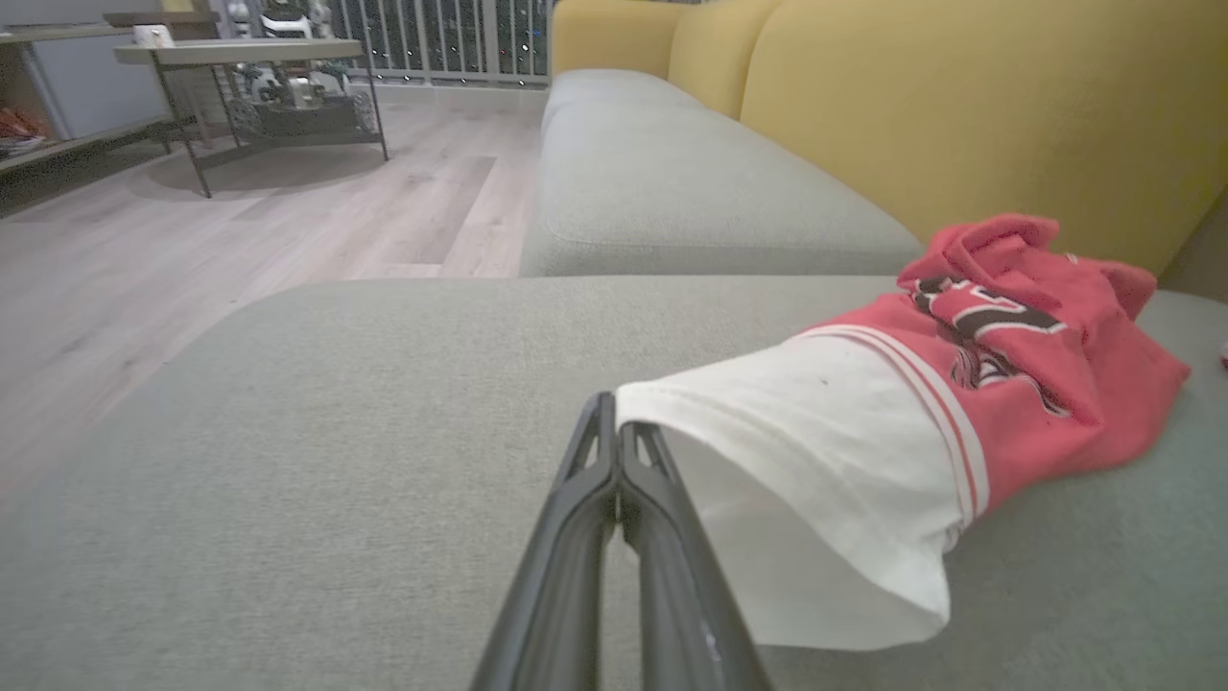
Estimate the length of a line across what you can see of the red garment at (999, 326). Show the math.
Actual span ≈ 15.0 cm
Edge pixels: (934, 239), (1106, 467)
Apparent span = √((1106 − 934)² + (467 − 239)²) = 286 px
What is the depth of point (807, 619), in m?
0.130
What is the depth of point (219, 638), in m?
0.158
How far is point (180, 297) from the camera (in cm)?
101.1
